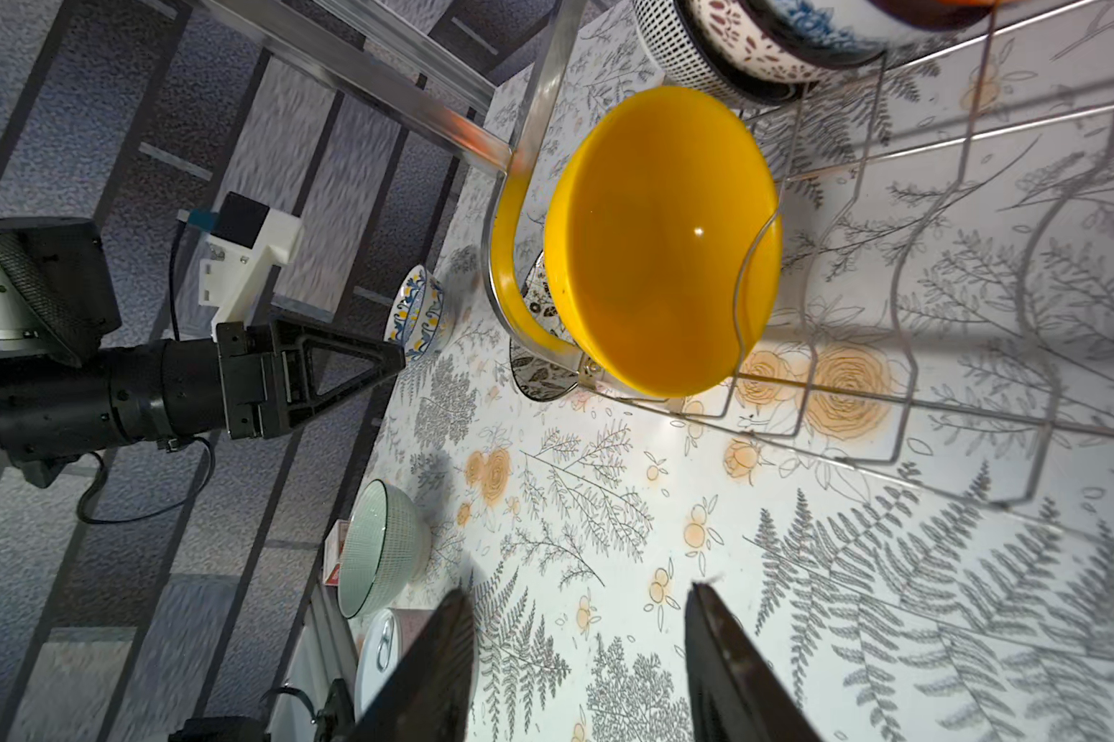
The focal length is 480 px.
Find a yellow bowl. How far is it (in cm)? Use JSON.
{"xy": [664, 201], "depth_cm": 20.1}
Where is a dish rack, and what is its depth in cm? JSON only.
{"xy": [1023, 416], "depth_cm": 16.2}
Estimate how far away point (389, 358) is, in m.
0.319
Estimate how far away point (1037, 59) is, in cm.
18.7
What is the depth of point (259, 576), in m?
0.677
